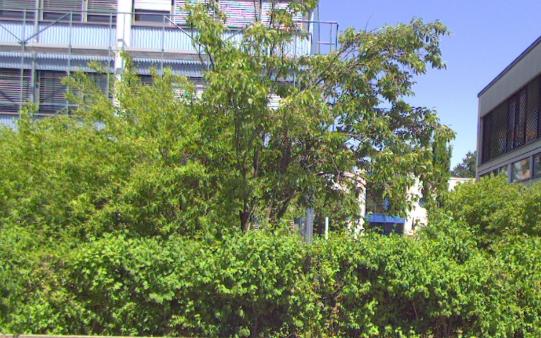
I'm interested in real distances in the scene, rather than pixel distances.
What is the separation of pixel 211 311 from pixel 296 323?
1195mm

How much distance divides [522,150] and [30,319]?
21.4 metres

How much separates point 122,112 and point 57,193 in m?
1.59

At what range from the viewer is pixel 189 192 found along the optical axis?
10.1 meters

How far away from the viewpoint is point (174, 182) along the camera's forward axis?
8.84 m

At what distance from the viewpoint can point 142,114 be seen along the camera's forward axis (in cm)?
955

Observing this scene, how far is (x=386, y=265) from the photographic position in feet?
24.3

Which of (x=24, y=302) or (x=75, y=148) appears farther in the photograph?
(x=75, y=148)

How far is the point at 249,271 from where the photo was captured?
7.64 metres

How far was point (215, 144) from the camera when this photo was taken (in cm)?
941

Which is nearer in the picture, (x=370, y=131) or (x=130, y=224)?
(x=130, y=224)

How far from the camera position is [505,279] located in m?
7.85

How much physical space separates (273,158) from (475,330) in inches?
180

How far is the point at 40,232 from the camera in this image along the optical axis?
870cm

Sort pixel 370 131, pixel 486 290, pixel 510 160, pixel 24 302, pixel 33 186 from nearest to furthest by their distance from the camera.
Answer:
pixel 486 290, pixel 24 302, pixel 33 186, pixel 370 131, pixel 510 160

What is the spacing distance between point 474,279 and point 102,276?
5064 millimetres

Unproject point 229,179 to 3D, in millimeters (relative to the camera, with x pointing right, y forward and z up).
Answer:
(-609, 8892, -163)

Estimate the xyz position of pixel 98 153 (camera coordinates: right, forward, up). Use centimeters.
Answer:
(-259, 907, 22)

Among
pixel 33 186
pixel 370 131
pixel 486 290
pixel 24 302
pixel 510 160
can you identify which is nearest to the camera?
pixel 486 290

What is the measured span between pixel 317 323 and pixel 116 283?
288cm

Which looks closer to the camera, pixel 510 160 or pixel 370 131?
pixel 370 131

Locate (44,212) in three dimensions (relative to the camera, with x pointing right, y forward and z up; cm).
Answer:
(-375, 1001, -72)

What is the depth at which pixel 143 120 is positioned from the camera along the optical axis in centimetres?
945
